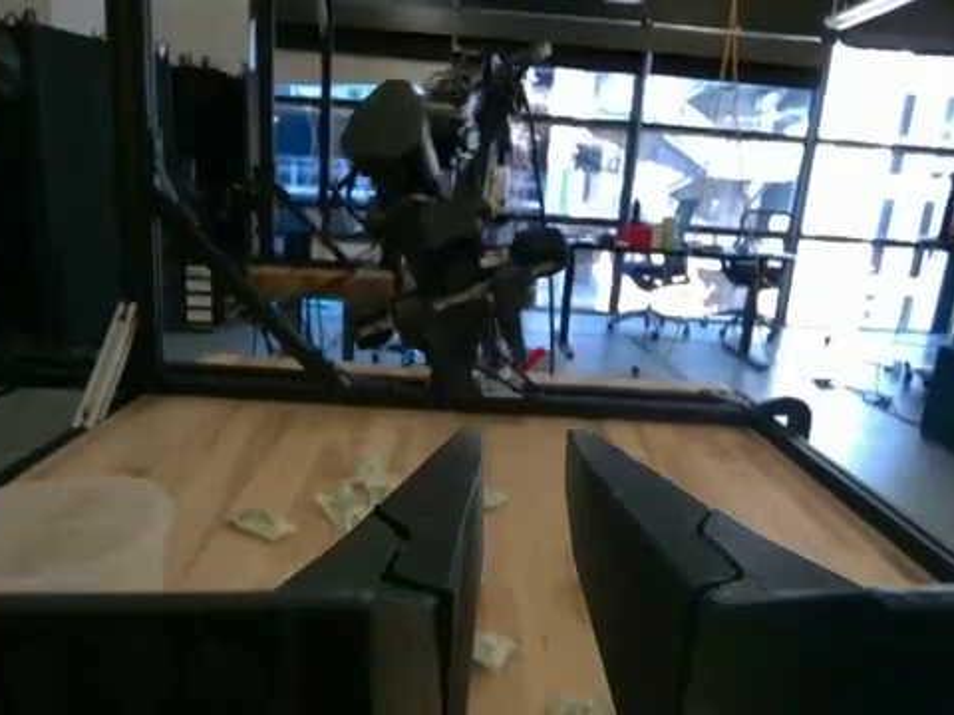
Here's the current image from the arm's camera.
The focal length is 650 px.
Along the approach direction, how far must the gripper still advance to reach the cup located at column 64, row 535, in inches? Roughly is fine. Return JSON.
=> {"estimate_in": 8}
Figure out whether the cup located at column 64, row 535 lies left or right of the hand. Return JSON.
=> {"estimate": "left"}
